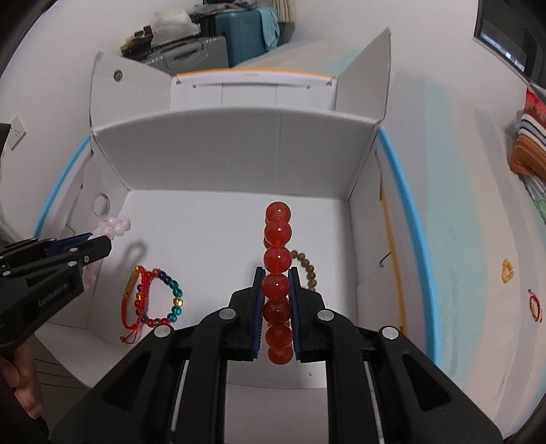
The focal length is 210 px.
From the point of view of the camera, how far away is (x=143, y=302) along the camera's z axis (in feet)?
0.578

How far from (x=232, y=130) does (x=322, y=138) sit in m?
0.087

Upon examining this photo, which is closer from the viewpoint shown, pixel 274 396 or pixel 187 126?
pixel 274 396

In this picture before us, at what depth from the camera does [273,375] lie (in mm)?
158

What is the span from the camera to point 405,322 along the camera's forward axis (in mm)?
104

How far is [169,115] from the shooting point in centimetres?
16.6

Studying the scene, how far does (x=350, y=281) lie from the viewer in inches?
8.14

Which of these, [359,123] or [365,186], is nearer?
[359,123]

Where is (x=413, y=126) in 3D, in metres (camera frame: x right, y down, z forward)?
(0.357, -0.254, 0.430)

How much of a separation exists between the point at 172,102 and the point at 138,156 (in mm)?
228

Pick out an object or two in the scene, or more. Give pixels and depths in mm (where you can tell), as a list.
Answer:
- red bead bracelet (278, 260)
- white corrugated box (235, 150): 205 mm

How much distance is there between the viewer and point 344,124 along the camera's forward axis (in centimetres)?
16.9

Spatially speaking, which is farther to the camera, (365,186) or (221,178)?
(221,178)

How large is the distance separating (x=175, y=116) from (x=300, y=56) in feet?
2.678

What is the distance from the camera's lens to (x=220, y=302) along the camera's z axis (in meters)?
0.193

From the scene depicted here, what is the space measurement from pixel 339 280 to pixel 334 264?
0.018m

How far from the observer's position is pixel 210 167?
0.226 m

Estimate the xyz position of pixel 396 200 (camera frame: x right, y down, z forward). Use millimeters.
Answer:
(85, -16, 135)
